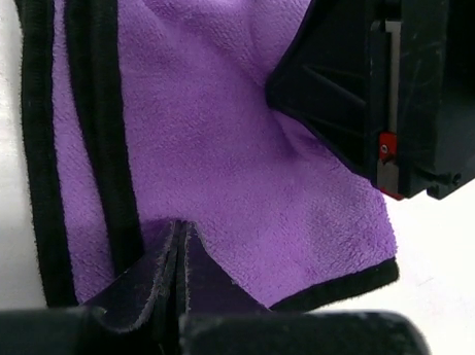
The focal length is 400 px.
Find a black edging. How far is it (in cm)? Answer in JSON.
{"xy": [90, 15], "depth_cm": 14.5}
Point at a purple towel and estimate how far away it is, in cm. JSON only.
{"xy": [151, 129], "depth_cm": 15.7}
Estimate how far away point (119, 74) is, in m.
0.149
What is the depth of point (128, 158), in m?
0.150
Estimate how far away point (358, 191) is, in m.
0.206
